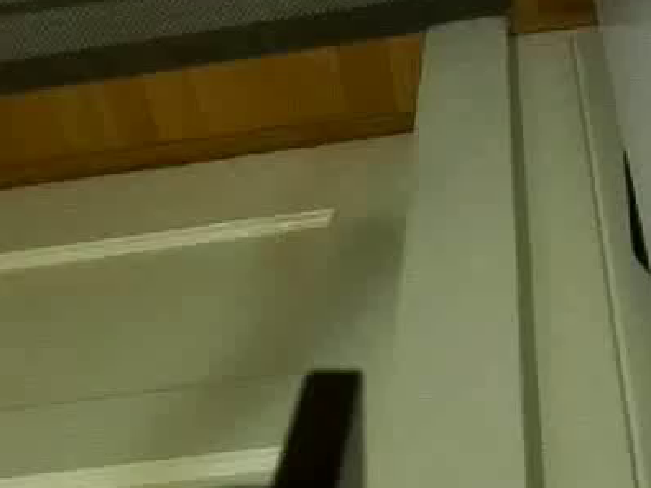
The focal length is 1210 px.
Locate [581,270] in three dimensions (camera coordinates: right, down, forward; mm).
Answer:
(205, 21, 946)

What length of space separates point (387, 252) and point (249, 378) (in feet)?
0.726

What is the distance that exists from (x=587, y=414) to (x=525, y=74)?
55.6 centimetres

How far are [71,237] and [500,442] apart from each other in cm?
79.2

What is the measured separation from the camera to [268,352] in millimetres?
1151

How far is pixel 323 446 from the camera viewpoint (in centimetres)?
13.4

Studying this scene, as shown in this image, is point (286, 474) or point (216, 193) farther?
point (216, 193)

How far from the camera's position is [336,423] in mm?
138

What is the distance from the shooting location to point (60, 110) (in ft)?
4.876

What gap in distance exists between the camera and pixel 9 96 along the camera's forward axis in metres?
1.481

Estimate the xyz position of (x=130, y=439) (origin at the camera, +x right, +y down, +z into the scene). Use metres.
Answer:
(-0.169, 0.174, 1.083)

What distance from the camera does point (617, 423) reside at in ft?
2.569

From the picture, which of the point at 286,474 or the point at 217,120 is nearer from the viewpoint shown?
the point at 286,474

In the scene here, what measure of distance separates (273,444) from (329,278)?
0.834 ft

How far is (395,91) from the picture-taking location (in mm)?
1416

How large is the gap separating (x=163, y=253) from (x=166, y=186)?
14.6 cm

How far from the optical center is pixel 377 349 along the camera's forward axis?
1.113 meters

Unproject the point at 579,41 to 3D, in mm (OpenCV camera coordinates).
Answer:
(280, -222, 1311)

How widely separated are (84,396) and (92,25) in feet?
1.525

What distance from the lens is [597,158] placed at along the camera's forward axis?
3.577 ft
